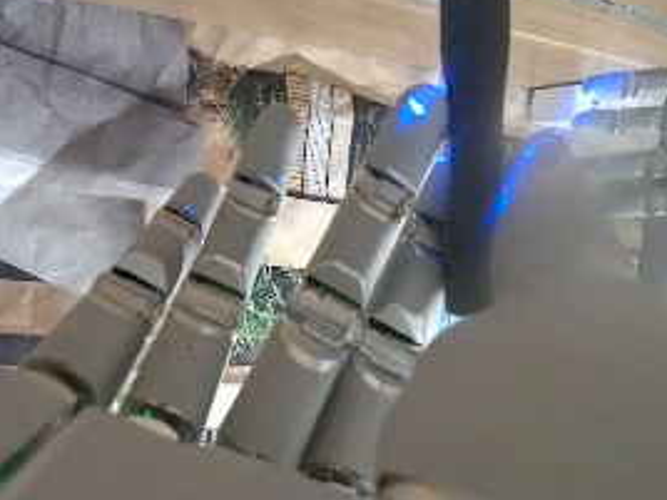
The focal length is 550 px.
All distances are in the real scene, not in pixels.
**Question:** Give an estimate of the distance between the spot at (237, 108) and the spot at (70, 279). A rough figure will do. Say it as you would aloud.
**Answer:** Twenty-four centimetres

**Question:** What's the distance between the spot at (55, 227) and the spot at (364, 38)? A rough figure will do. Say it as you would aloud.
**Answer:** Thirty-seven centimetres

**Question:** Please give distance of the spot at (611, 11) from the spot at (660, 58). A rough figure will do. Say it as you would aloud.
**Answer:** Nineteen centimetres

**Question:** Estimate the camera's range to the spot at (611, 11). A rough figure will do. Say it as you would aloud.
**Answer:** Fifty-two centimetres

**Question:** Can you tell how far the spot at (55, 227) is from the camera? A rough figure will do. Say it as you would aloud.
**Answer:** Fifty-four centimetres

**Question:** Estimate how far from the lens the spot at (3, 103) is. A rough figure will do. Say it as you would aloud.
**Answer:** Fifty-one centimetres

